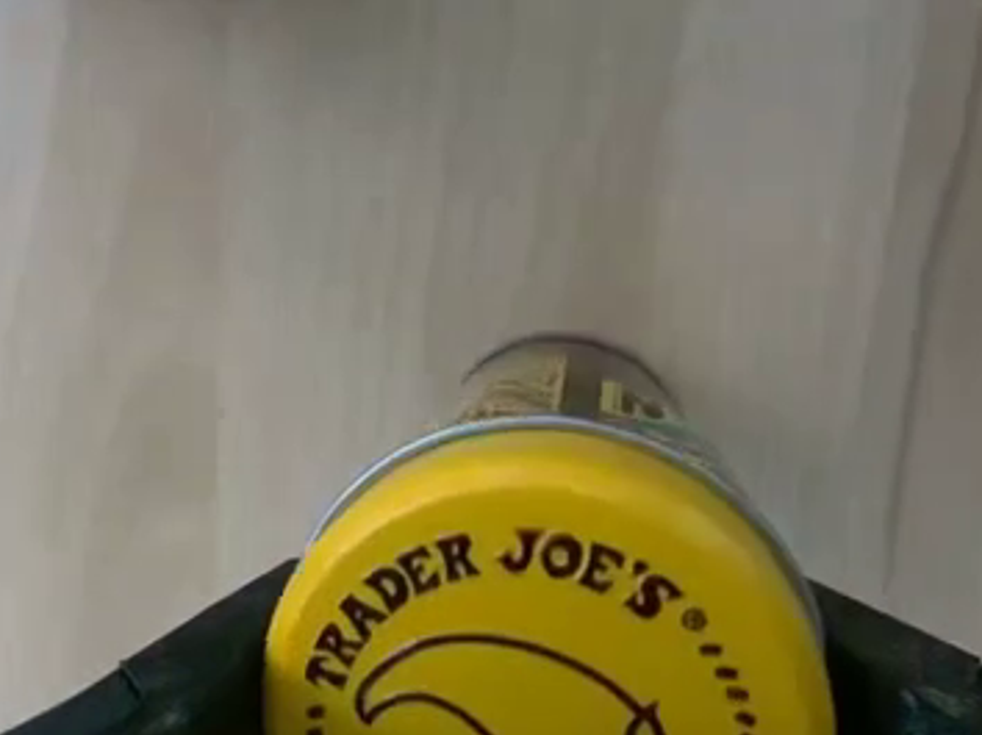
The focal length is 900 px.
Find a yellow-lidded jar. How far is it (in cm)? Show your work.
Location: (553, 705)
Edge pixels: (269, 637), (813, 629)
Size in pixels = √((813 − 269)² + (637 − 629)²) = 544 px
Physical size ≈ 4.4 cm
Distance = focal length × physical size ÷ size in pixels = 900 × 4.4 ÷ 544 = 7.3 cm
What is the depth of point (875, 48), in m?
0.15
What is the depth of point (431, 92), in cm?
16.2
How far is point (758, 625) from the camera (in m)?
0.07
